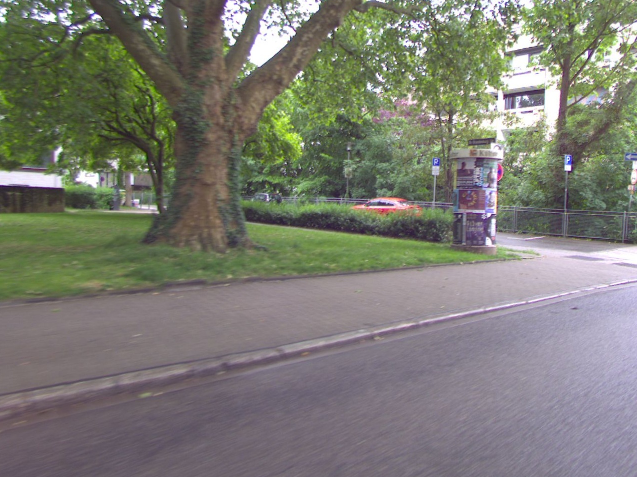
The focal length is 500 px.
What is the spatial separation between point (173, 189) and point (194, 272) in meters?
2.46

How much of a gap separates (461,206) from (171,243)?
7860 millimetres

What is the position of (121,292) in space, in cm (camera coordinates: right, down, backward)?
(-270, 70, -705)

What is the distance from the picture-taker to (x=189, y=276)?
782 centimetres

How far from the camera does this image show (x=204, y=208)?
972 centimetres

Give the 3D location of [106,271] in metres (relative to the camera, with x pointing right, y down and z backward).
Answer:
(-3.21, 0.47, -7.79)

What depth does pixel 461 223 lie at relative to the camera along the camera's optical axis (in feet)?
44.6

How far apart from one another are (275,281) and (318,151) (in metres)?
28.5

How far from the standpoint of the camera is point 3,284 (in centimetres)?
681

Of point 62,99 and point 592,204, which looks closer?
point 62,99

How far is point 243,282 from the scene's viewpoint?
8104 millimetres

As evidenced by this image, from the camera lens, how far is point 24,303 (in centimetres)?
636

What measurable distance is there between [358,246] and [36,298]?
785 centimetres

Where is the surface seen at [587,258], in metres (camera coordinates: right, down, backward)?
(7.74, 0.55, -13.96)

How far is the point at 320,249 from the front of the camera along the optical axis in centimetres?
1093

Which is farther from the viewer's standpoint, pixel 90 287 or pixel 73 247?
pixel 73 247

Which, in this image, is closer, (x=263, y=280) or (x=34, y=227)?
(x=263, y=280)

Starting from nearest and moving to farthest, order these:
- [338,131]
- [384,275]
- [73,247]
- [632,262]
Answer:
[384,275] < [73,247] < [632,262] < [338,131]

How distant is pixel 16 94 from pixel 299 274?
11769mm

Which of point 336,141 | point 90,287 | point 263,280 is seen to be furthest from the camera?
point 336,141

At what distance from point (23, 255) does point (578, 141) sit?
21.8 meters

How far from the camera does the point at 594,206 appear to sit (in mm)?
22257

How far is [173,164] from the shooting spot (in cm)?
988
